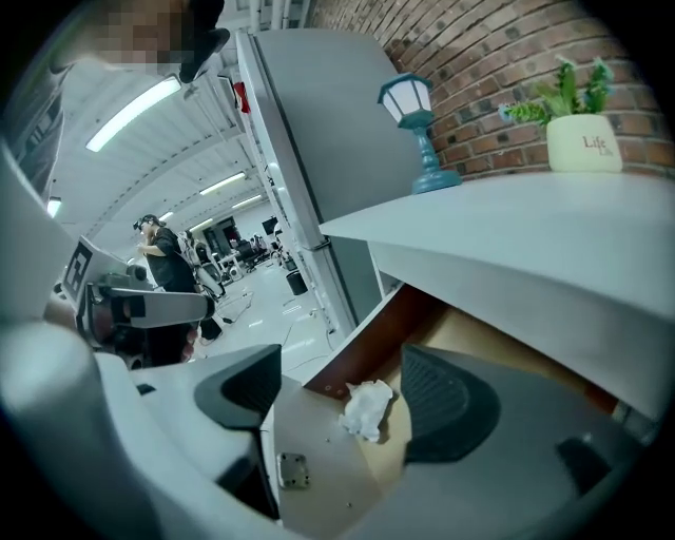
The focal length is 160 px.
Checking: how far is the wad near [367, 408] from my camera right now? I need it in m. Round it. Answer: approximately 0.2 m
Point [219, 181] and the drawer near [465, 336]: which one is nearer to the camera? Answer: the drawer near [465, 336]
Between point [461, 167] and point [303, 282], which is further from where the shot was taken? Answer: point [303, 282]
